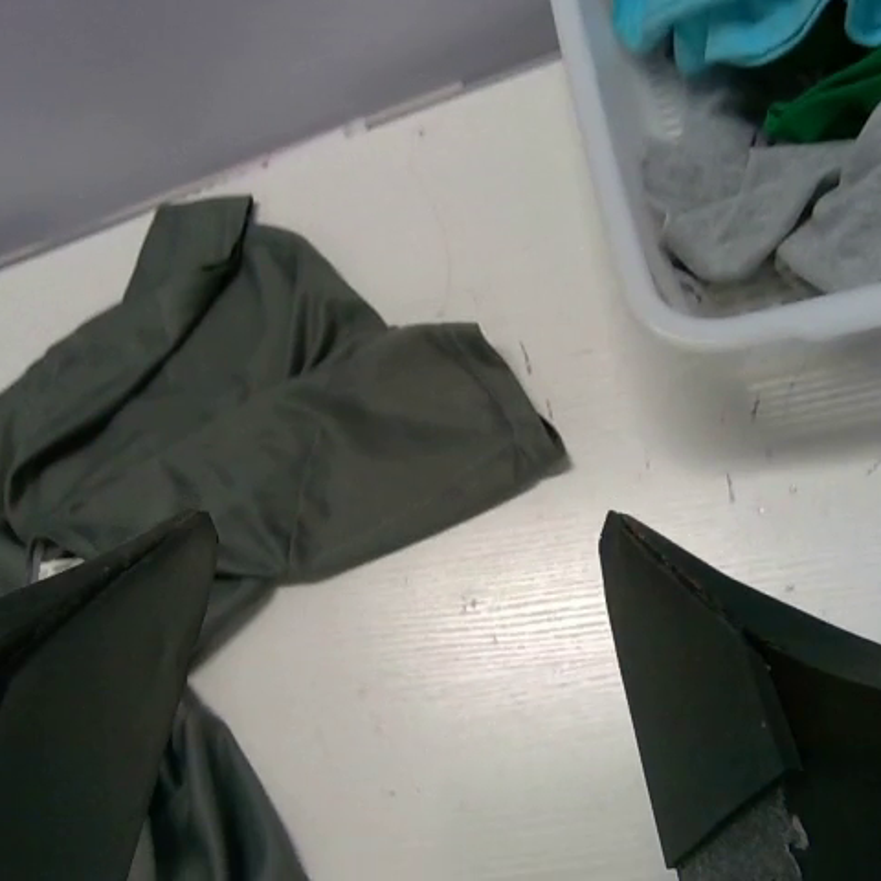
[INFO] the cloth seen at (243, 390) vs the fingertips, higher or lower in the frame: higher
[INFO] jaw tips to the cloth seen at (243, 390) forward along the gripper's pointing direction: 257 mm
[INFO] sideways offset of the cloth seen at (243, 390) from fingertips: left: 127 mm
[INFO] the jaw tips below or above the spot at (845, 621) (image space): above
